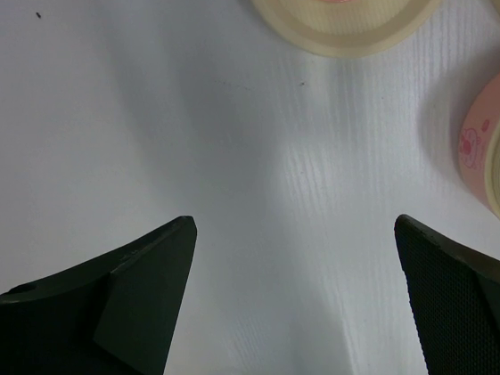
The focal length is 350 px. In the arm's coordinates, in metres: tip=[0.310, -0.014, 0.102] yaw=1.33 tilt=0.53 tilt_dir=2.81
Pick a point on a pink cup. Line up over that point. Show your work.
Pink cup: pixel (495, 143)
Spot straight below the gripper: (286, 164)
Error right in the image ≈ 0.115 m
Error up in the image ≈ 0.022 m
Image right, in the arm's axes = (cos(yaw), sin(yaw)) = (cos(1.33), sin(1.33)) = (0.238, 0.971)
Image up, in the arm's axes = (-sin(yaw), cos(yaw)) = (-0.971, 0.238)
Move = error right × image right + error up × image up = 0.115 × (0.238, 0.971) + 0.022 × (-0.971, 0.238) = (0.006, 0.117) m
Target = tip + move = (0.310, -0.014) + (0.006, 0.117) = (0.316, 0.103) m
Length of the move = √(0.006² + 0.117²) = 0.117 m
Lined up to begin with (within 0.02 m)? 0.117 ≥ 0.02, so no
